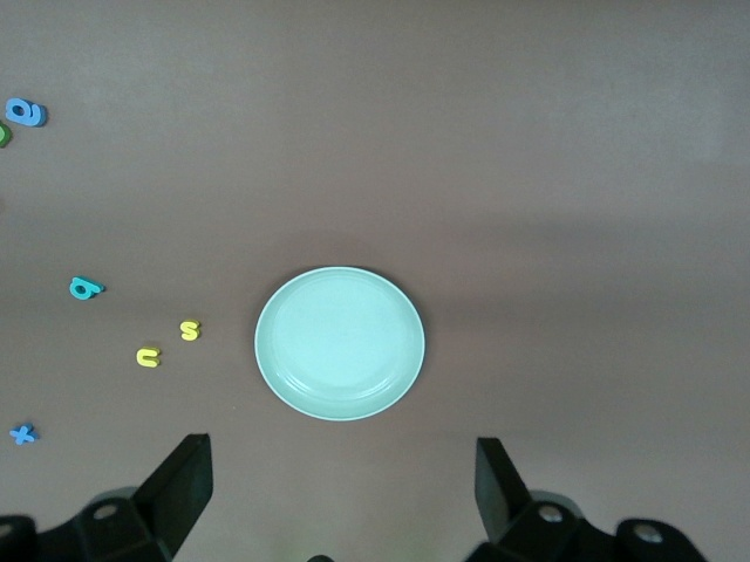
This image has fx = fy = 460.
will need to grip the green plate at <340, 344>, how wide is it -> About 7.9 in.
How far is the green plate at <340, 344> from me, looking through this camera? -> About 21.8 in.
